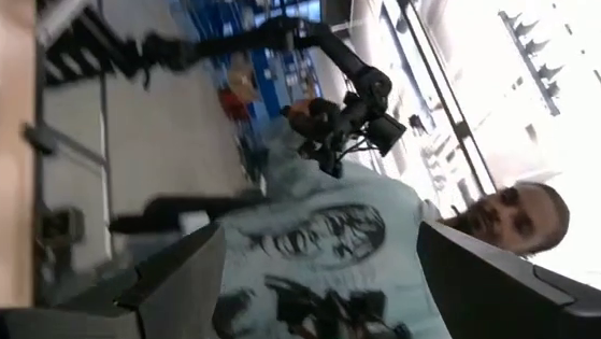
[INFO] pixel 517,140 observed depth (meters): 2.75
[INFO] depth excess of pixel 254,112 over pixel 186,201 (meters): 4.41
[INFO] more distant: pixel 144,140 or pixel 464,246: pixel 144,140
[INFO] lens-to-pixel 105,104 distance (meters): 2.29
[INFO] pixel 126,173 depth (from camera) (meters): 2.30
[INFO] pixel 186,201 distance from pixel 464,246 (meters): 1.42
